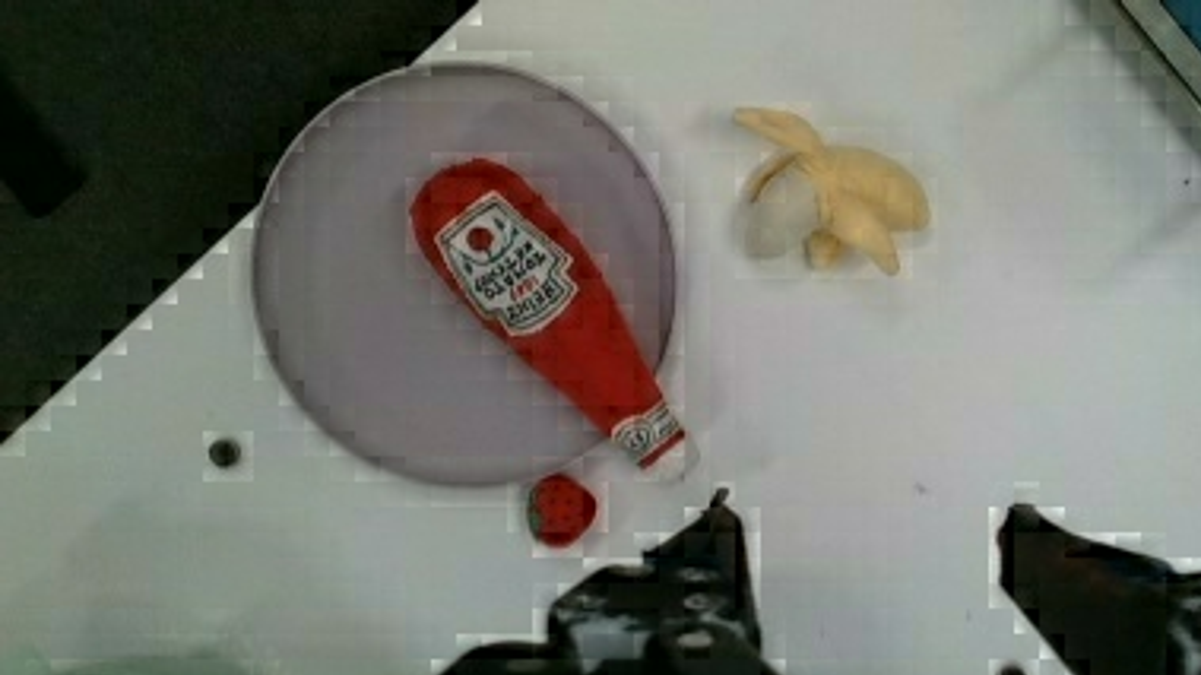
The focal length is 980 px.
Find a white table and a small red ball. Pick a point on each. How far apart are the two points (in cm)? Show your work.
White table: at (885, 394), depth ≈ 56.8 cm
Small red ball: at (562, 508), depth ≈ 55.9 cm
Difference across the image ≈ 19.8 cm
Depth difference = 56.8 − 55.9 = 0.9 cm
Straight-line distance = √(difference across the image² + depth difference²) = √(19.8² + 0.9²) = 19.8 cm
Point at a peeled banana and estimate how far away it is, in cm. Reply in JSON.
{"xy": [831, 204], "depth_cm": 55.2}
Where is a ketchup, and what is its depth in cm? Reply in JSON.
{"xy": [540, 312], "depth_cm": 51.9}
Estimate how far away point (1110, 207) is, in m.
0.57
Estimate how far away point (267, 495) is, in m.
0.56
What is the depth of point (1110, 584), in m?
0.14
